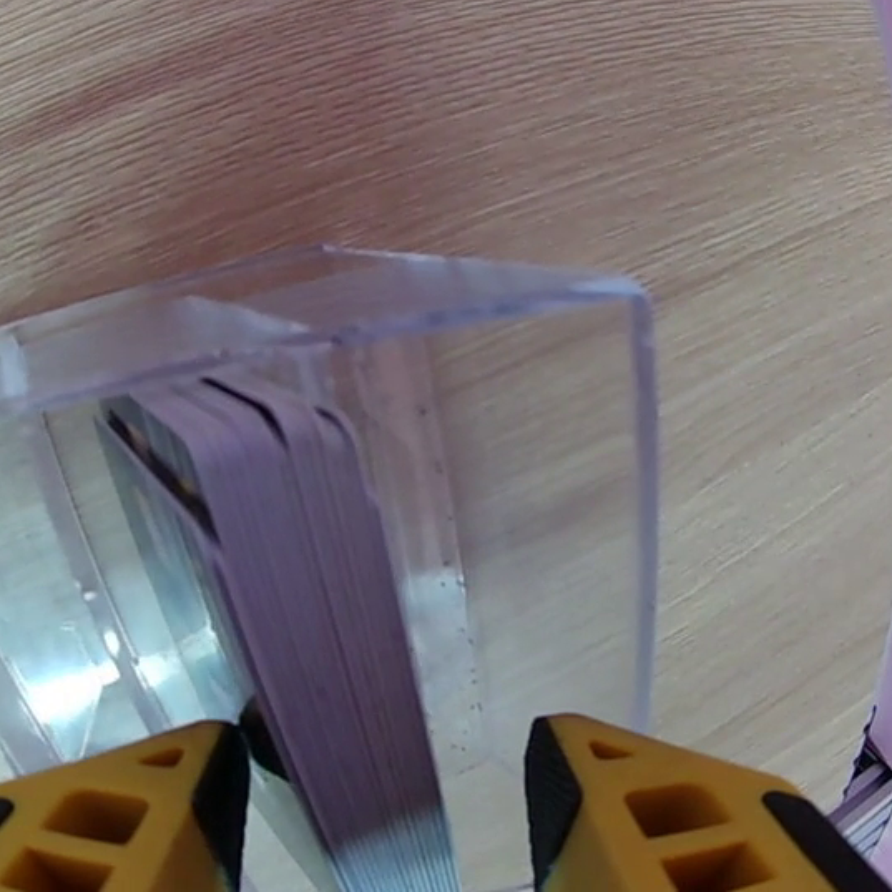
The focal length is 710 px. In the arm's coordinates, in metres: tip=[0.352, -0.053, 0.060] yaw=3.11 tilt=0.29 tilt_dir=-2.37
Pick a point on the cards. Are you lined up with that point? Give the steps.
Cards: at (323, 580)
Going straight down, the gripper lands at: (397, 751)
Gap right in the image ≈ -0.010 m
Gap up in the image ≈ 0.035 m
Image right, in the arm's axes = (cos(yaw), sin(yaw)) = (cos(3.11), sin(3.11)) = (-1.000, 0.032)
Image up, in the arm's axes = (-sin(yaw), cos(yaw)) = (-0.032, -1.000)
Move = gap right × image right + gap up × image up = -0.010 × (-1.000, 0.032) + 0.035 × (-0.032, -1.000) = (0.009, -0.035) m
Goal = tip + move = (0.352, -0.053) + (0.009, -0.035) = (0.361, -0.088) m
Length of the move = √(0.009² + (-0.035)²) = 0.036 m
Lined up (within 0.02 m)? 0.036 ≥ 0.02, so no
